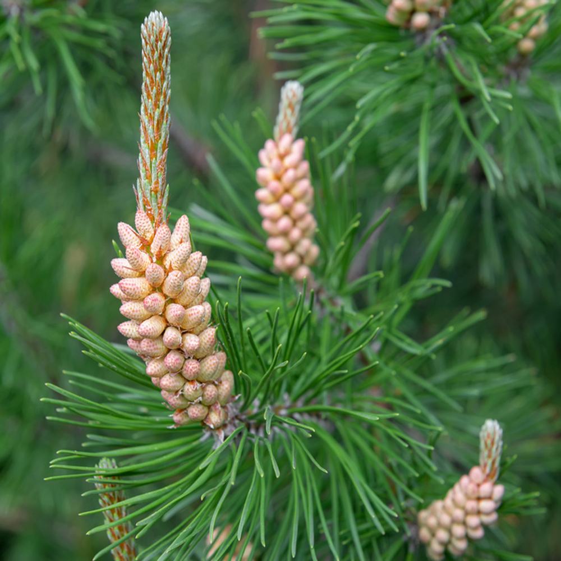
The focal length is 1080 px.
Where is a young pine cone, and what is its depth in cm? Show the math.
Position in the image: (167, 267)
Edge pixels: (145, 20), (184, 424)
Apparent span = √((184 − 145)² + (424 − 20)²) = 406 px
Real span ≈ 9.0 cm
Depth = focal length × real span ÷ apparent span = 1080 × 9.0 ÷ 406 = 23.9 cm
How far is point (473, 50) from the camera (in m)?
0.316
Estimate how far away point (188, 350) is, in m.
0.243
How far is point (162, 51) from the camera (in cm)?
22.9
